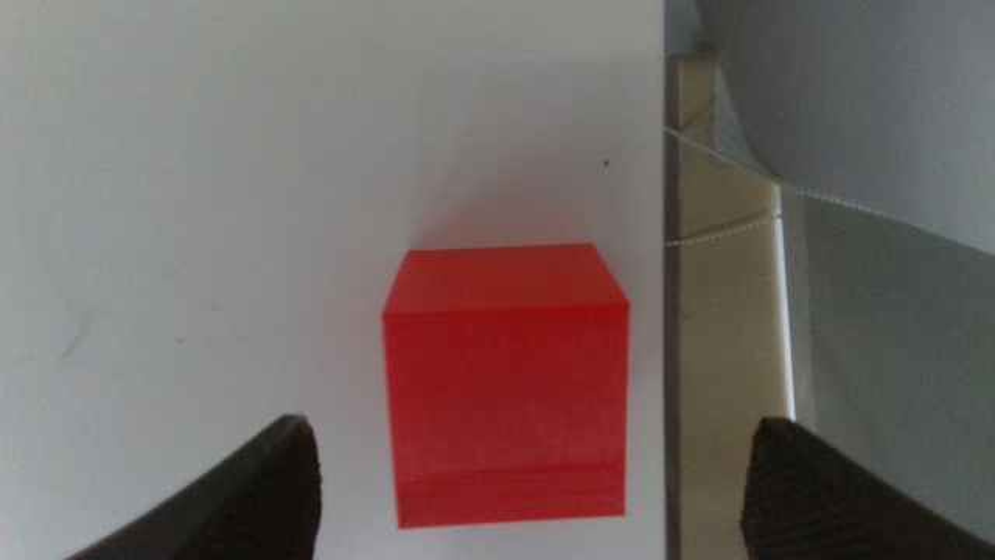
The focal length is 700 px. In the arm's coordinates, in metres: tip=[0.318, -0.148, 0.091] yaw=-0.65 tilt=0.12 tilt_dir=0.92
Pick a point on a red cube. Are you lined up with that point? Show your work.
Red cube: pixel (506, 381)
Going straight down, the gripper lands at: (530, 401)
Gap right in the image ≈ -0.005 m
Gap up in the image ≈ 0.004 m
Image right, in the arm's axes = (cos(yaw), sin(yaw)) = (cos(-0.65), sin(-0.65)) = (0.796, -0.605)
Image up, in the arm's axes = (-sin(yaw), cos(yaw)) = (0.605, 0.796)
Move = gap right × image right + gap up × image up = -0.005 × (0.796, -0.605) + 0.004 × (0.605, 0.796) = (-0.002, 0.006) m
New position = tip + move = (0.318, -0.148) + (-0.002, 0.006) = (0.316, -0.142) m
Length of the move = √((-0.002)² + 0.006²) = 0.006 m
Lined up (within 0.02 m)? 0.006 < 0.02, so yes
